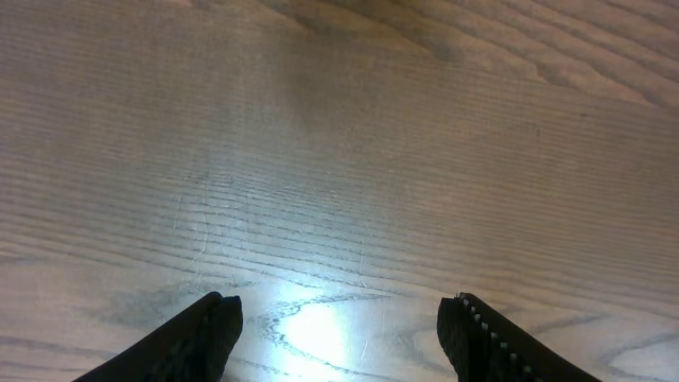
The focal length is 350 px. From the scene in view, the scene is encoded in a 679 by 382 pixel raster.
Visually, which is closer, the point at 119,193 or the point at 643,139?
the point at 119,193

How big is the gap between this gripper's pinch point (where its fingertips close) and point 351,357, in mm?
213

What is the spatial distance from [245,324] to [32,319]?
0.150m

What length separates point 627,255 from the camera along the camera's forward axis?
0.963ft

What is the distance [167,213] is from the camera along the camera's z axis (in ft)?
0.790

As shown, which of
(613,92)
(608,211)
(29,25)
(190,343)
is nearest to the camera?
(190,343)

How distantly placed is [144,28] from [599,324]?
428mm

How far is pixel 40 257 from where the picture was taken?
0.236 metres

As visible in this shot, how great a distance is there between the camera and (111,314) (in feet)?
0.823

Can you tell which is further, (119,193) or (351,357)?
(351,357)

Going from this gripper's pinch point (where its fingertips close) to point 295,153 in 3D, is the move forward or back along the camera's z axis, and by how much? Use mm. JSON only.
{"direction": "forward", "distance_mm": 148}

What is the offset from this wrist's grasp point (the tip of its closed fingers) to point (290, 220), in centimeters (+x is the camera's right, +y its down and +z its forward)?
(-3.7, -1.3, 15.7)

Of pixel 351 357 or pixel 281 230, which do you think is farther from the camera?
pixel 351 357

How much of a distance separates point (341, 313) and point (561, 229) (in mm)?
193

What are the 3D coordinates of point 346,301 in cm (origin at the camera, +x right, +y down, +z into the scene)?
(0.4, 8.6, 27.1)

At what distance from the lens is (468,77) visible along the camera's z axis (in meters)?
0.246

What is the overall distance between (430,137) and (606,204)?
0.164 metres

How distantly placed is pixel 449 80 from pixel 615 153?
0.503ft

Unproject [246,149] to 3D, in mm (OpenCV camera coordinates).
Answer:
(-66, -30, 238)

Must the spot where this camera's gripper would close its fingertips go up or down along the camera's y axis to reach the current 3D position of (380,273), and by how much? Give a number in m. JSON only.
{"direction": "down", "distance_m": 0.030}

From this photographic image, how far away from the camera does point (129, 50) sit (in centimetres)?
21.7

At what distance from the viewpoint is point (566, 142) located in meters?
0.265

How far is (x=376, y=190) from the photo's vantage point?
0.255 metres

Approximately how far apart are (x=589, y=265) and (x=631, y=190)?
0.232 ft

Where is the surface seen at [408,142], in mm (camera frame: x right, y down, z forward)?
(49, -36, 251)

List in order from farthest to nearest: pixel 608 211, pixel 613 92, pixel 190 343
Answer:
1. pixel 608 211
2. pixel 613 92
3. pixel 190 343

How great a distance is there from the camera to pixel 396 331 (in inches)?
11.08
